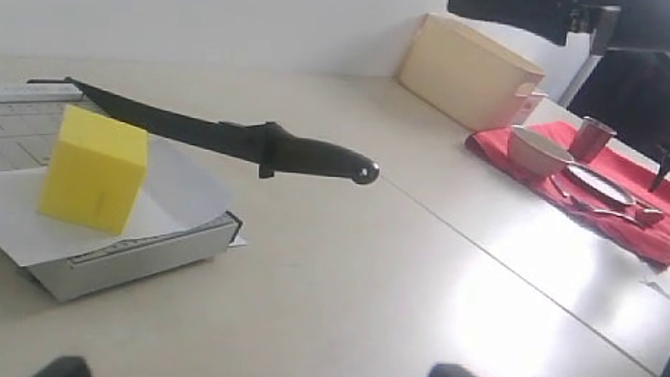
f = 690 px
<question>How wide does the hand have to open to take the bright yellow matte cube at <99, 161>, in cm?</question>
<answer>6.1 centimetres</answer>
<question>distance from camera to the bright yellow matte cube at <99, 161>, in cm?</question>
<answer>46.7 centimetres</answer>
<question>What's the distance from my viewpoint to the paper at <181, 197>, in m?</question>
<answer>0.577 metres</answer>
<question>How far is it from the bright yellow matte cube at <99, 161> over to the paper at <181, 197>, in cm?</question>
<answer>11.9 centimetres</answer>
